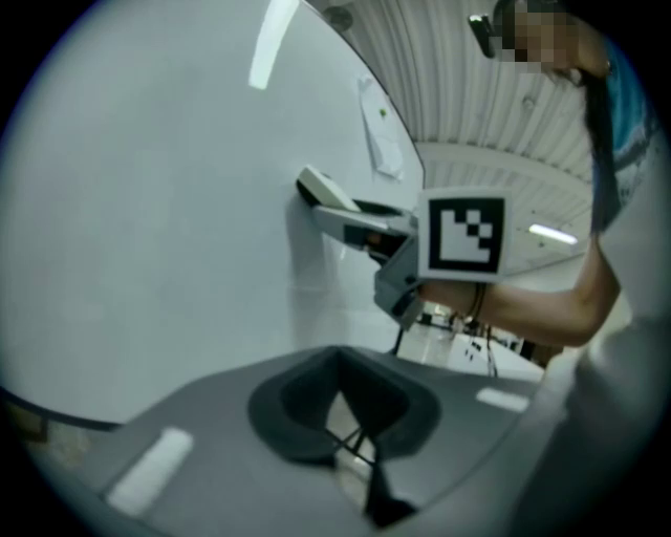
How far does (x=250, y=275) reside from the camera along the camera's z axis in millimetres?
174

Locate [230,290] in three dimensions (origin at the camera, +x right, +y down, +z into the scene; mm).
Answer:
(-122, 26, 158)

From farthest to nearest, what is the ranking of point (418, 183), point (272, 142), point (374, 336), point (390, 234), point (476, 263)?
point (418, 183) → point (374, 336) → point (272, 142) → point (390, 234) → point (476, 263)

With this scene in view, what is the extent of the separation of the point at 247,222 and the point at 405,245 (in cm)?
16.6

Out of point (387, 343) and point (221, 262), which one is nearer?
point (221, 262)

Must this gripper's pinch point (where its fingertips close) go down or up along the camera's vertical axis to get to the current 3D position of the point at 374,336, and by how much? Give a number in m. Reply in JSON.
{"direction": "down", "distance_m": 0.155}

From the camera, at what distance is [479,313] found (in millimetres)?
129

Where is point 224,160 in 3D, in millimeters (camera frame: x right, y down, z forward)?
(-123, -116, 131)

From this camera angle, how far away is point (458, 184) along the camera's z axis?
206.4 centimetres

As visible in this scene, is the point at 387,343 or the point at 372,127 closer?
the point at 372,127

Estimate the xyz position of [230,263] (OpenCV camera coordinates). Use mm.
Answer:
(-120, -4, 155)

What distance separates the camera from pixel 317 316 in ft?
0.864

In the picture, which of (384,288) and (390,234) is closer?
(390,234)

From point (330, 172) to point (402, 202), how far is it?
33.2cm

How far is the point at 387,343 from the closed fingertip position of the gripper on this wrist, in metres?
0.527

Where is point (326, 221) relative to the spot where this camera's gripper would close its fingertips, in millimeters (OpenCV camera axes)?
(-20, -103, 57)

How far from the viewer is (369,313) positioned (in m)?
0.399

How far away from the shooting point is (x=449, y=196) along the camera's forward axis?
0.280ft

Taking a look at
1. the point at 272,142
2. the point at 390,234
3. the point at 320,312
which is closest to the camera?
the point at 390,234

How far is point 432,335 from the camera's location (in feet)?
12.762

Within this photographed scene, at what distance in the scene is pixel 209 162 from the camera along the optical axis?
0.119 m

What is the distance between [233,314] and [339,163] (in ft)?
0.942

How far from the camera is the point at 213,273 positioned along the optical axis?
14.3 centimetres

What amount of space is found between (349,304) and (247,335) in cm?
20.5

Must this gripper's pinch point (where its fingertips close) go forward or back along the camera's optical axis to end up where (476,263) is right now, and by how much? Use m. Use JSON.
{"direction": "back", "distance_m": 0.021}

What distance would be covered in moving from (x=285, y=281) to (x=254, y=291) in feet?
0.147

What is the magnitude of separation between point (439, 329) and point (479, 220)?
5430 mm
